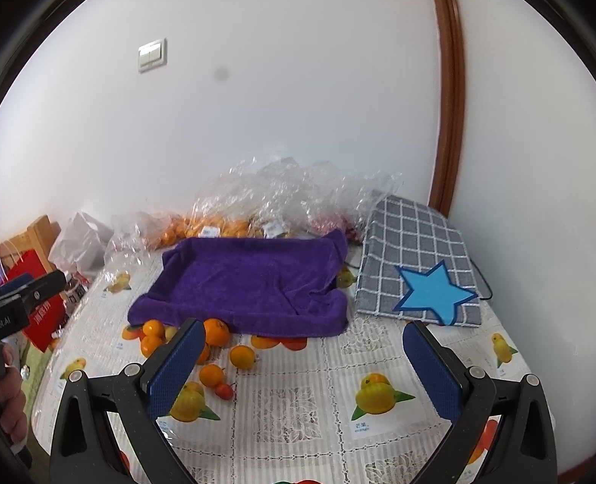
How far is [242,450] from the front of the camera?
17.8 centimetres

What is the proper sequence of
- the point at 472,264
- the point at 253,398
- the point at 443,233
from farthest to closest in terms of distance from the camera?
the point at 472,264, the point at 443,233, the point at 253,398

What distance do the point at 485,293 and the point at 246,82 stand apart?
0.78m

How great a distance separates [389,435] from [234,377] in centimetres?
21.3

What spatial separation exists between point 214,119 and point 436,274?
61.5cm

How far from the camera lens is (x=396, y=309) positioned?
332 millimetres

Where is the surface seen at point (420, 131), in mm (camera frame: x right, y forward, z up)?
(341, 544, 317)

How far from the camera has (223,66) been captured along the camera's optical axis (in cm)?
43.6

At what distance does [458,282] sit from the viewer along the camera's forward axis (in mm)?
361

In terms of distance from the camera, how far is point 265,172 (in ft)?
1.86

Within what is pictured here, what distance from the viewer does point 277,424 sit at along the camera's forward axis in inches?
8.28

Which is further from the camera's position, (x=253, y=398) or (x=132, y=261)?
(x=132, y=261)

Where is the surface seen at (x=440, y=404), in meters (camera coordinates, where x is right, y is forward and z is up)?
(0.053, 0.059, -0.059)

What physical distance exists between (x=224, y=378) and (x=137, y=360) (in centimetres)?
15.7

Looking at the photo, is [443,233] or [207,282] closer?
[207,282]

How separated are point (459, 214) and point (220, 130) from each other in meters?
0.69

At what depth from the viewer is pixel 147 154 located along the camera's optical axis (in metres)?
0.53

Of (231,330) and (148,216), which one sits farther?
(148,216)

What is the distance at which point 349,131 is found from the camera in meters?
0.55

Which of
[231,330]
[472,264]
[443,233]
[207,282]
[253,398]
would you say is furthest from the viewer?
[472,264]

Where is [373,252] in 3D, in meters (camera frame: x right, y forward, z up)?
(0.142, 0.427, -0.019)

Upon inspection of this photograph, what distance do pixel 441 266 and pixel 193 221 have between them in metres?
0.58

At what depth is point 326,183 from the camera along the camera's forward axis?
45.8 centimetres
